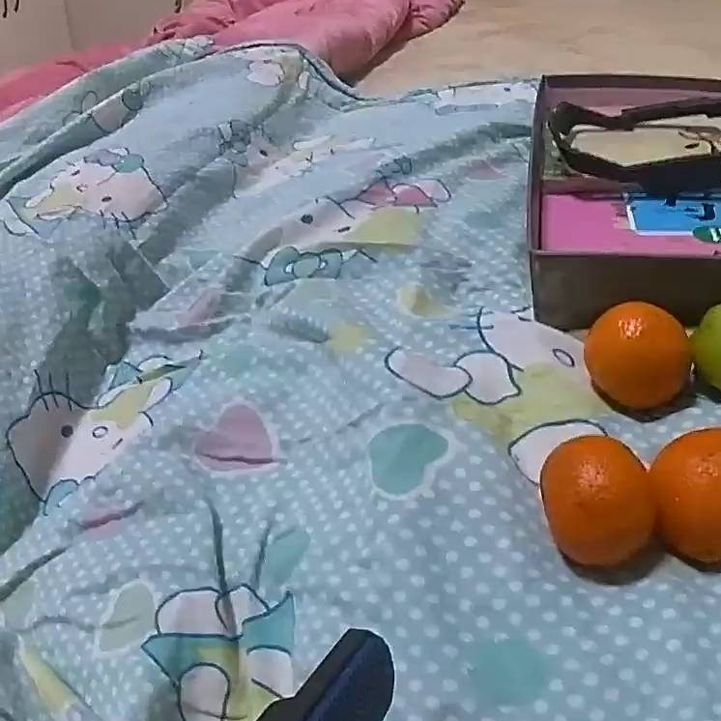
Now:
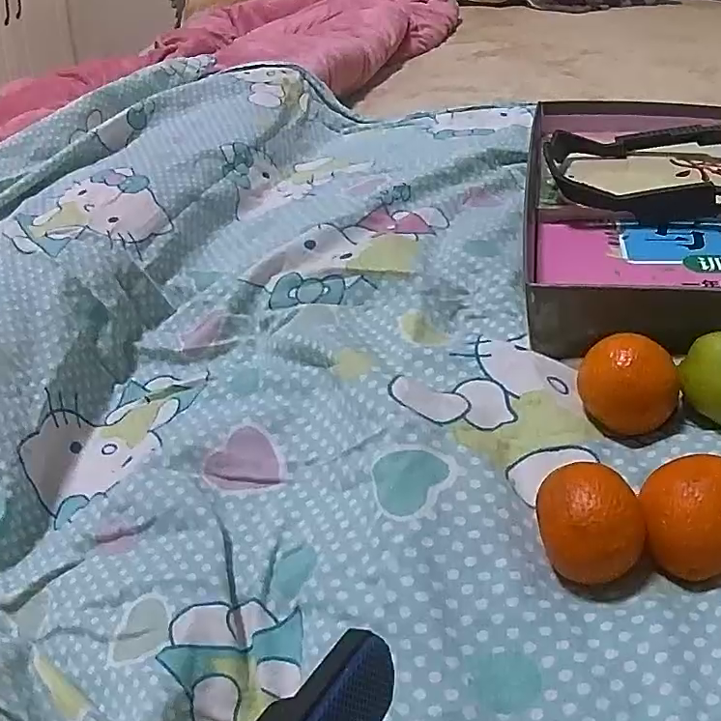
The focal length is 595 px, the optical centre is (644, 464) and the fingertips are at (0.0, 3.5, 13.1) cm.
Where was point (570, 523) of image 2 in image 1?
[576, 501]
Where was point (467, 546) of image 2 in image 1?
[467, 526]
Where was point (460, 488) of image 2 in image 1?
[459, 465]
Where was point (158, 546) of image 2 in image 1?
[146, 530]
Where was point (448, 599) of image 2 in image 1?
[447, 583]
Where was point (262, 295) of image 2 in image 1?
[258, 271]
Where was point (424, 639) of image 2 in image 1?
[420, 626]
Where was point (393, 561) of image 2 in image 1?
[389, 542]
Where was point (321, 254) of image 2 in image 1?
[318, 228]
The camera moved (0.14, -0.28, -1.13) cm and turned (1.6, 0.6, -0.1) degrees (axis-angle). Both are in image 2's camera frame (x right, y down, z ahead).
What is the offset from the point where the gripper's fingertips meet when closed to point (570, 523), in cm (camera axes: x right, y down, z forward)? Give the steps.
Same point in image 1: (576, 501)
Lens distortion: small
With the camera's turn undone = (576, 501) rotated by (-1.6, -0.6, 0.1) degrees = (569, 518)
Disparity in y = 518 − 523 = -5 px, too small to triangulate
Depth by eye ≈ 16.8 cm
Right of the camera = (x − centre x) × depth / focal length = (570 − 644) × 16.8 / 595 = -2.1 cm
Down from the camera = (y − centre y) × depth / focal length = (523 − 464) × 16.8 / 595 = 1.7 cm
From the fingertips = (right, down, depth) − fingertips = (-2.1, 1.7, 16.8) − (0.0, 3.5, 13.1) = (-2.1, -1.8, 3.7) cm
If I closed now, would that point be between the fingertips? no
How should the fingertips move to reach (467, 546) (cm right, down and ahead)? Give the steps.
Same point in image 1: (467, 526)
Lens distortion: small
With the camera's turn undone = (467, 526) rotated by (-1.6, -0.6, 0.1) degrees = (459, 543)
Disparity in x = 459 − 467 = -8 px, too small to triangulate
Depth by eye ≈ 17.6 cm
Right of the camera ≈ -5.4 cm
Down from the camera ≈ 2.5 cm
From the fingertips = (right, down, depth) − fingertips = (-5.4, 2.5, 17.6) − (0.0, 3.5, 13.1) = (-5.4, -1.0, 4.5) cm
If I closed now, would that point be between the fingertips? no
